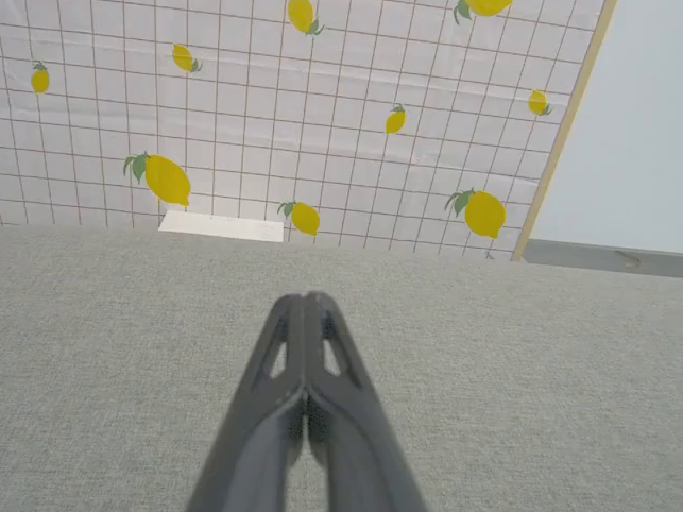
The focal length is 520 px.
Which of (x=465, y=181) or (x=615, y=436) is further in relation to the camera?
(x=465, y=181)

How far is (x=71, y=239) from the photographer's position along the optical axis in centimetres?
41.7

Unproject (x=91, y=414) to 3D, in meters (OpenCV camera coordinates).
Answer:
(-0.130, 0.082, 0.253)

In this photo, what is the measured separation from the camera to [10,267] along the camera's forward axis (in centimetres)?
37.1

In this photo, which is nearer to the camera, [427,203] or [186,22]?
[186,22]

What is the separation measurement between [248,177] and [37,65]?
1.280 ft

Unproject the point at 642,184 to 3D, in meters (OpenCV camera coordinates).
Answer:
(0.663, -0.159, 1.222)

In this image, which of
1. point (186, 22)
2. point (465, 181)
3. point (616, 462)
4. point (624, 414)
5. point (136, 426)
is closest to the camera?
point (136, 426)

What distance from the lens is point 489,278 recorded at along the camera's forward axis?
0.457 m

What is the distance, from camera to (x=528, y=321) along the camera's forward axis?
0.395 metres

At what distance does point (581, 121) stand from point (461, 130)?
353mm

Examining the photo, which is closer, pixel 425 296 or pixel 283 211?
pixel 425 296

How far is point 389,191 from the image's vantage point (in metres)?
0.977

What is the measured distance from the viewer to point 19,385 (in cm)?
26.3

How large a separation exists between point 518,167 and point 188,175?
59.7 centimetres

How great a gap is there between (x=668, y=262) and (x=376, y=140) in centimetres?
87.1

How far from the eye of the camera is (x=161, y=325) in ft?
1.069

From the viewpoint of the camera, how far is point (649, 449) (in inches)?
11.65

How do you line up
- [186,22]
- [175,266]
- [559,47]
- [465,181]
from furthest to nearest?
[465,181] → [559,47] → [186,22] → [175,266]

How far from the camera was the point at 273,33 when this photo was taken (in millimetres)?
822

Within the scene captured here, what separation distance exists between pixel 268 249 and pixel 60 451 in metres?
0.248

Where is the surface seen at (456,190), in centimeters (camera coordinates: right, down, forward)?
(20.8, -12.1, 98.9)

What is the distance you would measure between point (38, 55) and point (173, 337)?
28.29 inches
